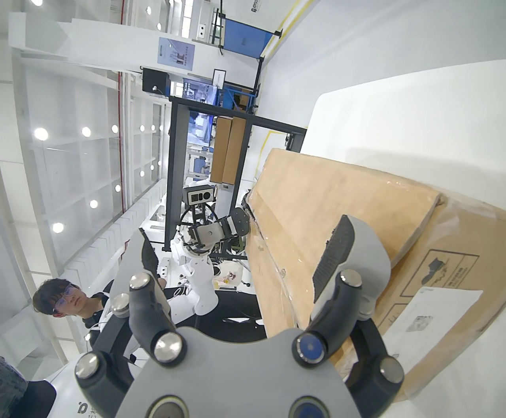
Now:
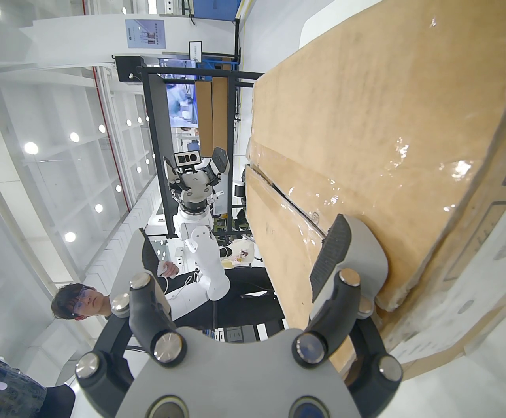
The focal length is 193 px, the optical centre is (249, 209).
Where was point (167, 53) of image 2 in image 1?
[193, 75]
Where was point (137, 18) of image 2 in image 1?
[171, 38]
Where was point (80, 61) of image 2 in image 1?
[109, 65]
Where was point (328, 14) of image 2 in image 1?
[339, 97]
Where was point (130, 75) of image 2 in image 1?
[154, 87]
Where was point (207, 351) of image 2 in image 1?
on the gripper
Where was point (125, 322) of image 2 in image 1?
on the gripper
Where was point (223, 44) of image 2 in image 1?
[245, 77]
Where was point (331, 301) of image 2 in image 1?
on the gripper
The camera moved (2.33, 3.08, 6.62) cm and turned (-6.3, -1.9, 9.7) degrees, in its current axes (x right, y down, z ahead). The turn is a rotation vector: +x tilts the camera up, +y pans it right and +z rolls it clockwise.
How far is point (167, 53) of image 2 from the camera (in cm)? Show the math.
Match in image 1: (193, 75)
Lens distortion: too large to triangulate
Depth: about 312.6 cm
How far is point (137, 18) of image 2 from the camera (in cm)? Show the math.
Match in image 1: (171, 38)
Lens distortion: too large to triangulate
Depth: about 282.7 cm
